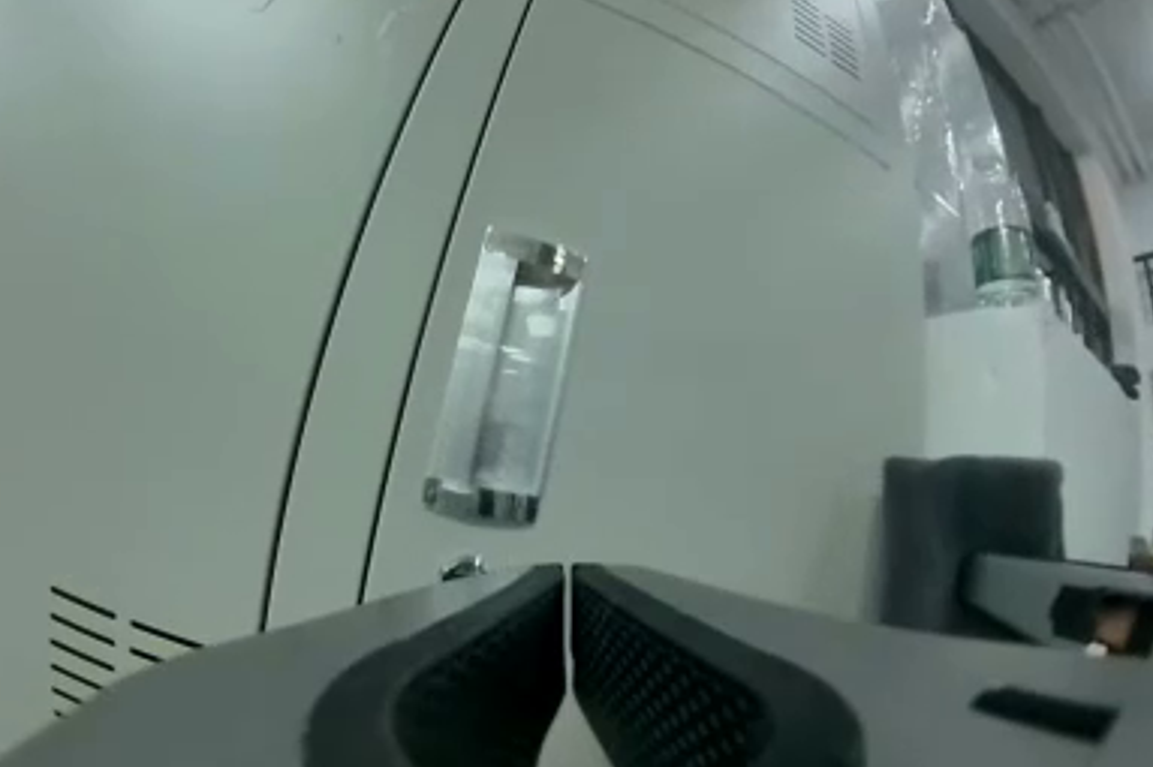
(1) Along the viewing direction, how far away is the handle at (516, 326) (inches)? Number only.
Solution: 6.6
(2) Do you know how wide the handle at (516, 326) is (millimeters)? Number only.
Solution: 41
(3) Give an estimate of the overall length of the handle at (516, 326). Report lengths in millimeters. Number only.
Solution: 107
